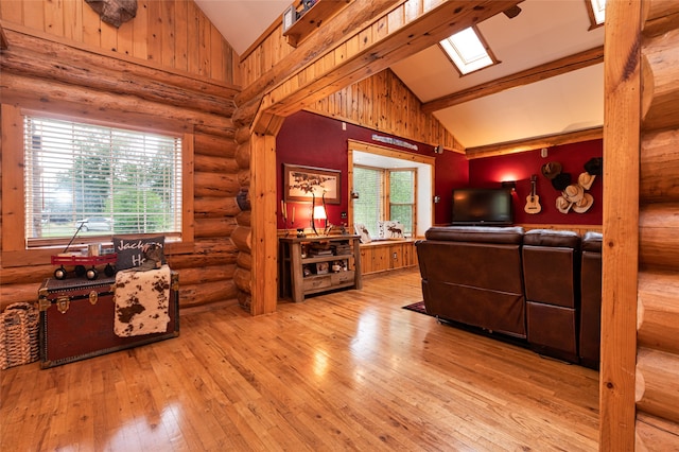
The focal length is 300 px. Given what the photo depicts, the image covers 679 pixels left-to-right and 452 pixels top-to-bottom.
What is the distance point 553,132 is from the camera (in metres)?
6.24

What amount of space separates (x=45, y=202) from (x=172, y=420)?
8.15 ft

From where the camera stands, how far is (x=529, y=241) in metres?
2.38

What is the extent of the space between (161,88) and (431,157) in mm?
5289

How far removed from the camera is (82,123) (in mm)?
2961

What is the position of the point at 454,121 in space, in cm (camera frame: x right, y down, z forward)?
(266, -242, 691)

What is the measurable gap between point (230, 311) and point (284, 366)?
164 centimetres

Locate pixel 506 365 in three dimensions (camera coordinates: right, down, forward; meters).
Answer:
(1.29, 1.08, 2.31)

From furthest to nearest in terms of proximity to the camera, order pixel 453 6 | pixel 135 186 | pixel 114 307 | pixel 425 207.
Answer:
pixel 425 207 → pixel 135 186 → pixel 114 307 → pixel 453 6

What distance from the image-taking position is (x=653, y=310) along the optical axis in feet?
3.16

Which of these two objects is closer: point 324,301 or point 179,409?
point 179,409

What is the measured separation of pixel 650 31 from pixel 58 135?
13.6ft

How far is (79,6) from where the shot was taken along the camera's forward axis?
295 centimetres

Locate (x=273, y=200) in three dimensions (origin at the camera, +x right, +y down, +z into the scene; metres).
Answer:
(-0.80, -0.31, 3.61)

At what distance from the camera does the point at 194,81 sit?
3.60 m

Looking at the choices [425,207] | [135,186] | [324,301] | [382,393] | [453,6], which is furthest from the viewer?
[425,207]

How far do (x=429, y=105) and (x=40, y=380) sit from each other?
23.3 ft

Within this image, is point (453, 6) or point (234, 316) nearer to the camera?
point (453, 6)

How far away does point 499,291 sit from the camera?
2.61 meters

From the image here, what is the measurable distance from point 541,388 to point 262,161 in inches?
131

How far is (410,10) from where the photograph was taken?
5.77ft

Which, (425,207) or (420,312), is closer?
(420,312)

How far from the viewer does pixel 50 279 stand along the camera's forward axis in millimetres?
2621
